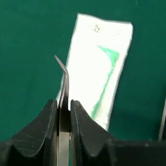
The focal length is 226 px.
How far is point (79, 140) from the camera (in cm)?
8.0
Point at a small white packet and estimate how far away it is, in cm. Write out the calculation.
Pixel: (103, 65)
Endpoints: (65, 63), (119, 76)
Apparent span = √((119 - 65)² + (76 - 63)²) = 56 px
Actual span ≈ 5.8 cm
Depth = focal length · actual span / apparent span = 226 · 5.8 / 56 = 23.4 cm
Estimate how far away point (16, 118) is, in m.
0.25
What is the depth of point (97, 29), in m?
0.24
